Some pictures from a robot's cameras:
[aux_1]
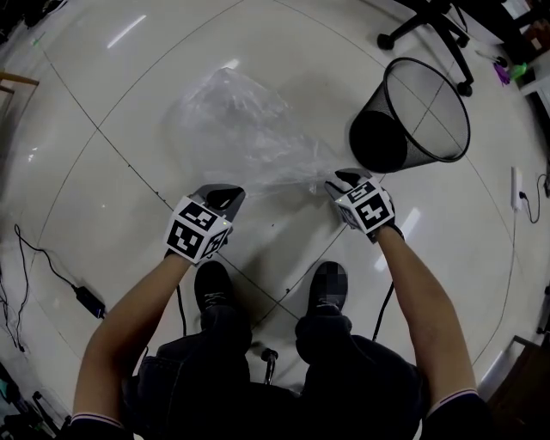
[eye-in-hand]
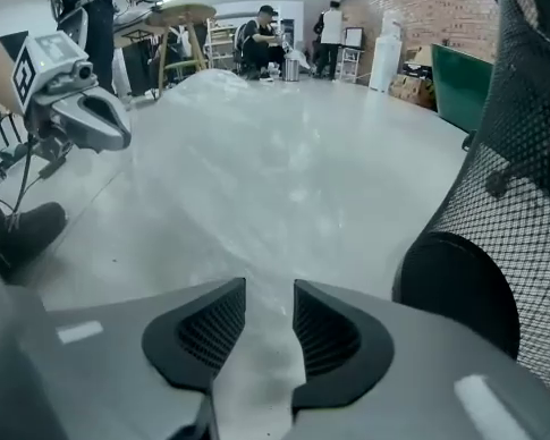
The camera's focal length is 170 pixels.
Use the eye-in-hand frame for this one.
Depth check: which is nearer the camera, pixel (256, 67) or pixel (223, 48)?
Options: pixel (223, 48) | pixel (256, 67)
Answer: pixel (256, 67)
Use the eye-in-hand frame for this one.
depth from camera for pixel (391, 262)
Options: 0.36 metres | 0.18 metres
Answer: 0.18 metres
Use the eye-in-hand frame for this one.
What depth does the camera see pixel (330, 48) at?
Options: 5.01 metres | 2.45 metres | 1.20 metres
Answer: 2.45 metres
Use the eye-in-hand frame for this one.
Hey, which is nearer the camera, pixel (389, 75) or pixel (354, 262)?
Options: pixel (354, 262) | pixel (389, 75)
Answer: pixel (354, 262)
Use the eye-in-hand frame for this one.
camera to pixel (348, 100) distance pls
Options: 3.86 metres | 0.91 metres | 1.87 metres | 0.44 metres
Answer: 0.91 metres
